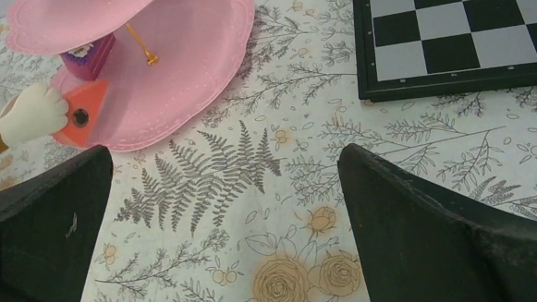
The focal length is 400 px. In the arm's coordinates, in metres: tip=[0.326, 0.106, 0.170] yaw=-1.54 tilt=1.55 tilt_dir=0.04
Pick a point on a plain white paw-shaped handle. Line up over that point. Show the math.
Plain white paw-shaped handle: pixel (33, 116)
Going straight down, the gripper lands at: (321, 273)
Gap right in the picture ≈ -0.195 m
Gap up in the picture ≈ 0.114 m
Picture right, in the arm's axes = (cos(yaw), sin(yaw)) = (cos(-1.54), sin(-1.54)) = (0.031, -1.000)
Picture up, in the arm's axes = (-sin(yaw), cos(yaw)) = (1.000, 0.031)
Move = gap right × picture right + gap up × picture up = -0.195 × (0.031, -1.000) + 0.114 × (1.000, 0.031) = (0.108, 0.199) m
Goal = tip + move = (0.326, 0.106) + (0.108, 0.199) = (0.434, 0.305) m
Length of the move = √(0.108² + 0.199²) = 0.226 m
Lined up before the move (within 0.02 m)? 0.226 ≥ 0.02, so no
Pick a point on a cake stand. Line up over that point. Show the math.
Cake stand: pixel (186, 18)
Going straight down, the gripper lands at: (321, 273)
Gap right in the picture ≈ -0.118 m
Gap up in the picture ≈ 0.306 m
Picture right, in the arm's axes = (cos(yaw), sin(yaw)) = (cos(-1.54), sin(-1.54)) = (0.031, -1.000)
Picture up, in the arm's axes = (-sin(yaw), cos(yaw)) = (1.000, 0.031)
Move = gap right × picture right + gap up × picture up = -0.118 × (0.031, -1.000) + 0.306 × (1.000, 0.031) = (0.302, 0.127) m
Goal = tip + move = (0.326, 0.106) + (0.302, 0.127) = (0.628, 0.233) m
Length of the move = √(0.302² + 0.127²) = 0.328 m
Lined up before the move (within 0.02 m)? 0.328 ≥ 0.02, so no
